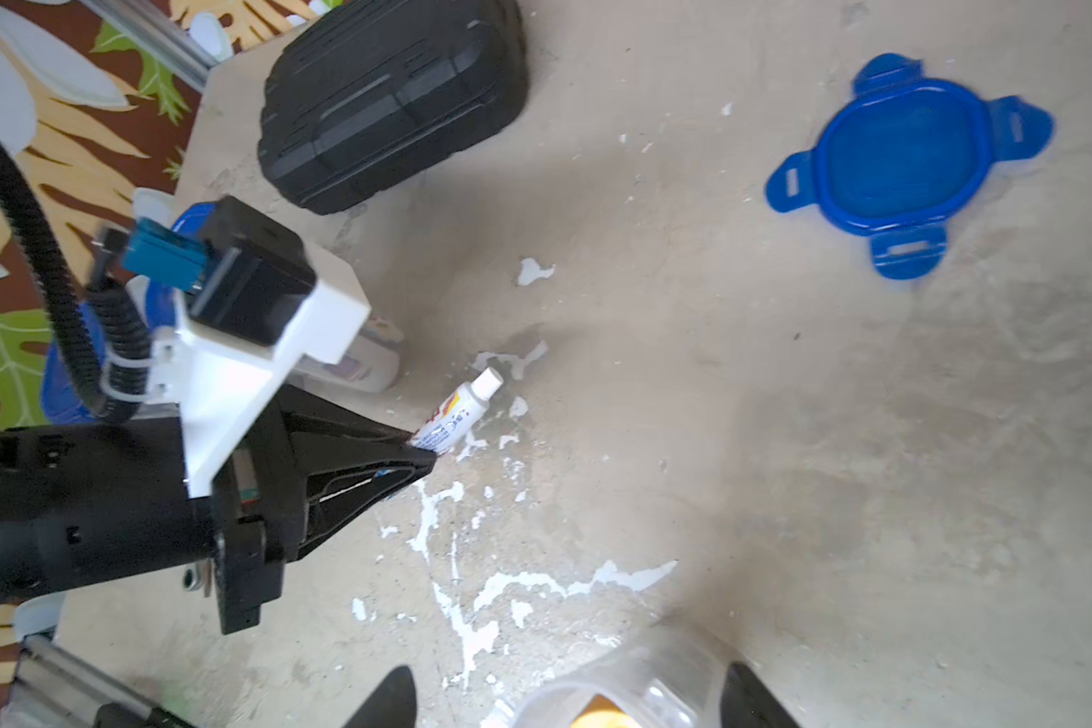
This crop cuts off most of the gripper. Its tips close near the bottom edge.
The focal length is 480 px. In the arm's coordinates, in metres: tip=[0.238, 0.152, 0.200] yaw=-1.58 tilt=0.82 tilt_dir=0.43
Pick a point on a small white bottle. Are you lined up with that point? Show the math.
Small white bottle: pixel (461, 409)
Where the gripper would land if it went straight down: (711, 608)
Offset right in the image ~ -0.104 m
Offset up in the image ~ 0.094 m
Image right, in the arm's axes = (cos(yaw), sin(yaw)) = (cos(-1.58), sin(-1.58)) = (-0.009, -1.000)
Image up, in the arm's axes = (-sin(yaw), cos(yaw)) = (1.000, -0.009)
Move = offset right * image right + offset up * image up = -0.104 * (-0.009, -1.000) + 0.094 * (1.000, -0.009) = (0.095, 0.103) m
New position = tip + move = (0.238, 0.152) + (0.095, 0.103) = (0.333, 0.255) m
Length of the move = sqrt(0.095**2 + 0.103**2) = 0.140 m
Lined up (within 0.02 m)? 0.140 >= 0.02, so no
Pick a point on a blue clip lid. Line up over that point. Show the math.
Blue clip lid: pixel (898, 163)
Where the gripper would land if it went straight down: (711, 608)
Offset right in the image ~ 0.118 m
Offset up in the image ~ 0.222 m
Image right, in the arm's axes = (cos(yaw), sin(yaw)) = (cos(-1.58), sin(-1.58)) = (-0.009, -1.000)
Image up, in the arm's axes = (-sin(yaw), cos(yaw)) = (1.000, -0.009)
Move = offset right * image right + offset up * image up = 0.118 * (-0.009, -1.000) + 0.222 * (1.000, -0.009) = (0.221, -0.120) m
New position = tip + move = (0.238, 0.152) + (0.221, -0.120) = (0.459, 0.032) m
Length of the move = sqrt(0.221**2 + (-0.120)**2) = 0.251 m
Lined up to begin with (within 0.02 m)? 0.251 >= 0.02, so no
